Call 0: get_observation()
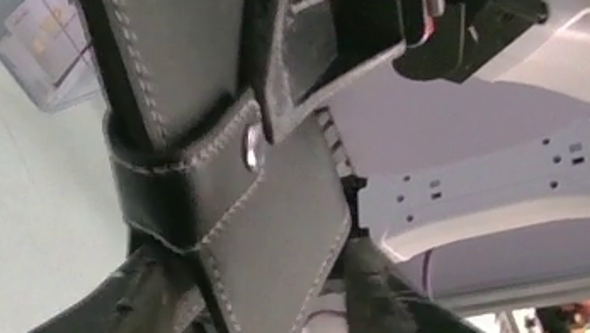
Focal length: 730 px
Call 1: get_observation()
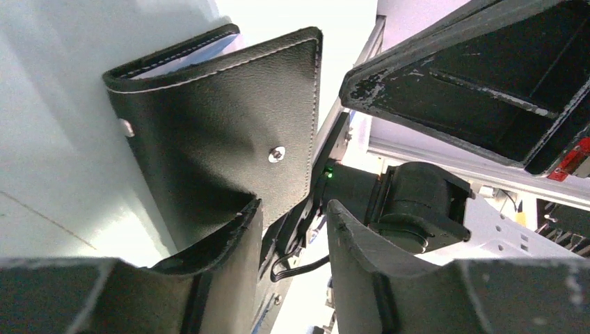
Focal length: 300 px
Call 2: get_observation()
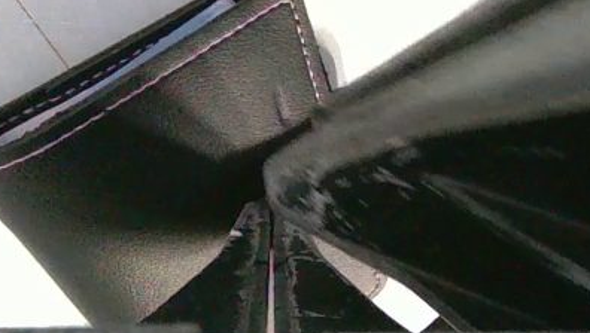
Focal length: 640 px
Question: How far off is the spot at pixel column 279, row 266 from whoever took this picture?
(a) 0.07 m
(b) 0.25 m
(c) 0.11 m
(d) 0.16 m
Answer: c

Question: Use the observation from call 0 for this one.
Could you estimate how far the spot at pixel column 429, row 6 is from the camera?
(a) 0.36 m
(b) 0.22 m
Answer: b

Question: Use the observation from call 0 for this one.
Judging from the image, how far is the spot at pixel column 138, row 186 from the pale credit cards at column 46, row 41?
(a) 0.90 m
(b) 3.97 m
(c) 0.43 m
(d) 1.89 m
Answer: c

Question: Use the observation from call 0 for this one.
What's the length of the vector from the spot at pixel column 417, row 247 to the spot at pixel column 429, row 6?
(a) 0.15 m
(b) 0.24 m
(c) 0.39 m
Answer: c

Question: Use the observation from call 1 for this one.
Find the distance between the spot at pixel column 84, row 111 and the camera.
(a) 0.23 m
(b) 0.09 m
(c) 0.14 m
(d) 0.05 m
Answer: b

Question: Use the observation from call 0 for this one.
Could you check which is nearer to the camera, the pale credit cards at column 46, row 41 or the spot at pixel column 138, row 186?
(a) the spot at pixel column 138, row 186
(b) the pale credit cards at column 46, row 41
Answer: a

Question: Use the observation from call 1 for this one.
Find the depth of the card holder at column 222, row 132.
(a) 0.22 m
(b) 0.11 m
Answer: b

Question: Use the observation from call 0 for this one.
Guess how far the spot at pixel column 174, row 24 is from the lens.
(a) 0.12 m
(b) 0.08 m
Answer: a

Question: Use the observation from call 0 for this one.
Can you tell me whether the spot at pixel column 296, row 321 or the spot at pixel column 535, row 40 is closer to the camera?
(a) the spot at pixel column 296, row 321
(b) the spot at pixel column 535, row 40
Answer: a

